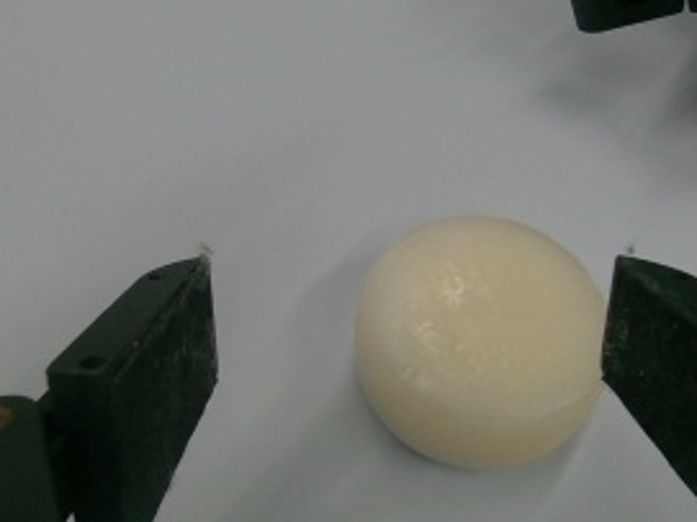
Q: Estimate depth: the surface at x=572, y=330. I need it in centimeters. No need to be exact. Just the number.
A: 13
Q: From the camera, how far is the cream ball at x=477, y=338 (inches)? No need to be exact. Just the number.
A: 5
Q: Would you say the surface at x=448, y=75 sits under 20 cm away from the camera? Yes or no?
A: no
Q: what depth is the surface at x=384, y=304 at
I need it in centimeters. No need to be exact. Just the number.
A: 14
